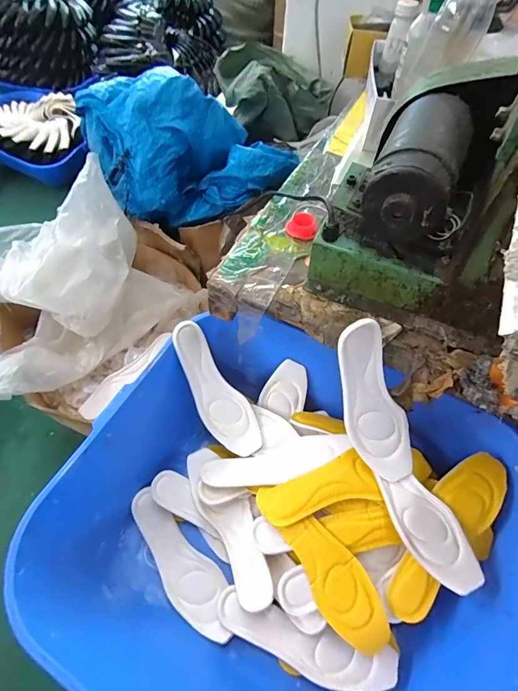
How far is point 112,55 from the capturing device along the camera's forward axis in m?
1.432

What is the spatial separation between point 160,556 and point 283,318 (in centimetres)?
41.1

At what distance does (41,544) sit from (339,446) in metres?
0.423

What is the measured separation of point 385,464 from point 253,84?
105.3 cm

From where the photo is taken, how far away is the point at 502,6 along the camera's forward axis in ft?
2.769

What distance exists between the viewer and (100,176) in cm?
80.1

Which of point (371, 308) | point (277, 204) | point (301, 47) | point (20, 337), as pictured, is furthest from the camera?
point (301, 47)

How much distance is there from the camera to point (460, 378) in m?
0.440

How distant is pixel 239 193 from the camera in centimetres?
89.6

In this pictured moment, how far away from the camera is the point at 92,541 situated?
0.533 meters

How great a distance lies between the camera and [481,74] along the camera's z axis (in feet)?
1.323

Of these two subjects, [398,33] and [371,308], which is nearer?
[371,308]

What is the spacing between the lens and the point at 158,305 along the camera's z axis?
2.651 ft

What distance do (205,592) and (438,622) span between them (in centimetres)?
32.6

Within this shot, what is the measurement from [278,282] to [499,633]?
503 millimetres

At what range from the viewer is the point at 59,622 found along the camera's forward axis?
0.439 metres

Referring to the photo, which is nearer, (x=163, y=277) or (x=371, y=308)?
(x=371, y=308)

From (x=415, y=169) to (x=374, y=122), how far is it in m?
0.426

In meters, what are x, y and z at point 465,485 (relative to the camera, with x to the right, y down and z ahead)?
(0.281, 0.190, 0.510)

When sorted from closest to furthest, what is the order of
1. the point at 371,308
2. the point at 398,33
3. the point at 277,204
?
the point at 371,308
the point at 277,204
the point at 398,33

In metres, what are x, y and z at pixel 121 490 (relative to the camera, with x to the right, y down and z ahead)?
(-0.217, 0.229, 0.591)

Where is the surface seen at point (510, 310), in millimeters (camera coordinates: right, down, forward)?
(160, -23, 239)

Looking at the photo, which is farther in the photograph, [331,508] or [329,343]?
[331,508]
